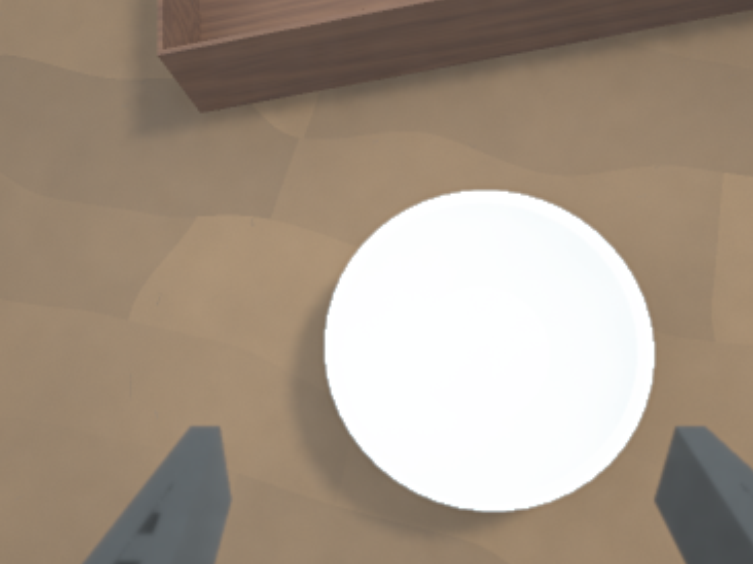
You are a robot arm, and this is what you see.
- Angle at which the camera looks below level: 71 deg
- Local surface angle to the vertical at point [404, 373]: 51 deg
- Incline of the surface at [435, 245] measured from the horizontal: 45 deg
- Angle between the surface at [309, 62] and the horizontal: 90 deg
